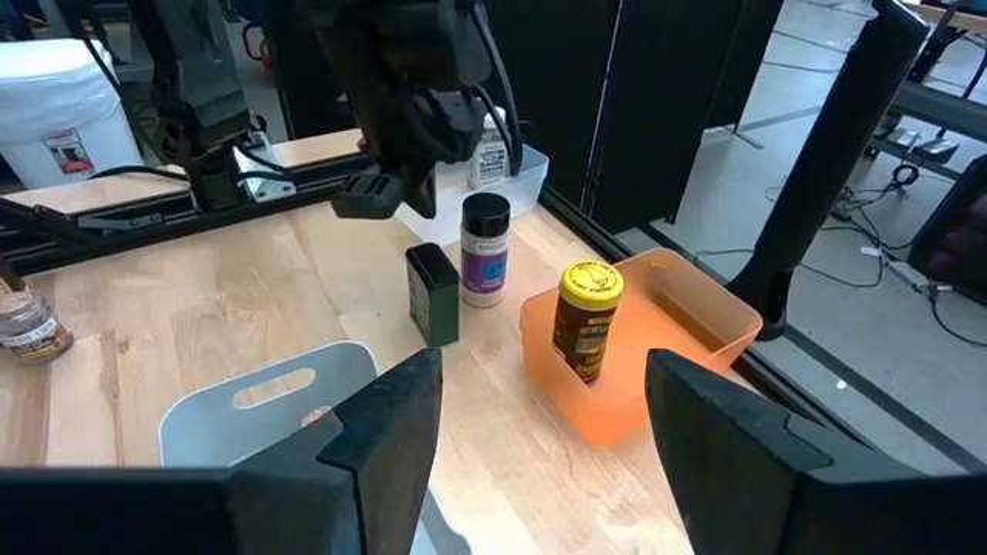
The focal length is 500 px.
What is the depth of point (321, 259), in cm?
55.9
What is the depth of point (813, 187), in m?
1.358
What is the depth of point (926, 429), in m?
1.427
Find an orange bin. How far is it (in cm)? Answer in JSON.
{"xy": [680, 315], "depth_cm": 50.0}
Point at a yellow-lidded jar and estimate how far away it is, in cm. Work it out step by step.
Position in the image: (591, 287)
Edges: (556, 311), (610, 326)
Apparent size = √((610 - 556)² + (326 - 311)²) = 56 px
Real size ≈ 4.4 cm
Depth = focal length · real size / apparent size = 500 · 4.4 / 56 = 39.3 cm
